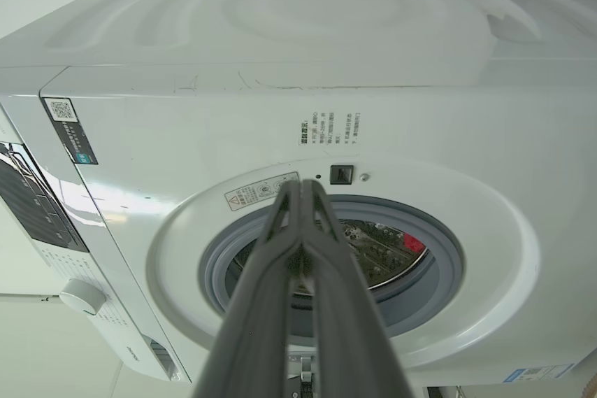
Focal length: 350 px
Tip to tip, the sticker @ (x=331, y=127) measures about 4.8 cm.
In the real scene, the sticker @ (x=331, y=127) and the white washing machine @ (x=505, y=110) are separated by 13.7 cm, point to point.
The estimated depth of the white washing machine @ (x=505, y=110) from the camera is 26.8 cm.
